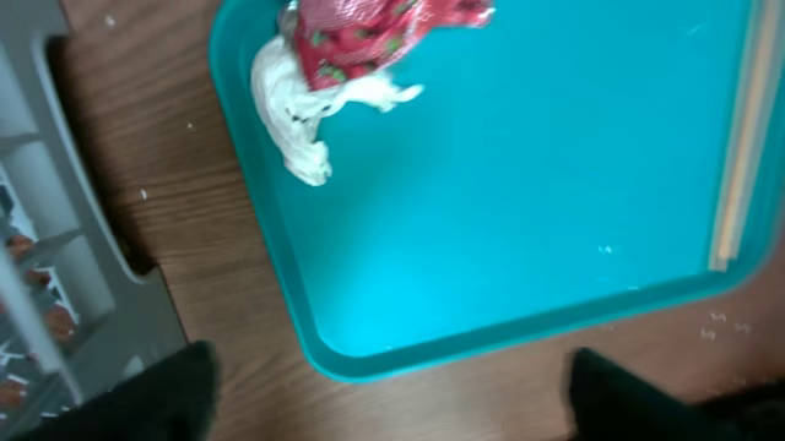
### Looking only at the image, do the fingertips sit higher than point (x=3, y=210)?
No.

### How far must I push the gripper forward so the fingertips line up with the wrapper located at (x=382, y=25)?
18.3 cm.

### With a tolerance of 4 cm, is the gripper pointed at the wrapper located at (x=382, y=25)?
No.

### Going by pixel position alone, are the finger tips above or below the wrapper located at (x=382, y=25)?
Below.

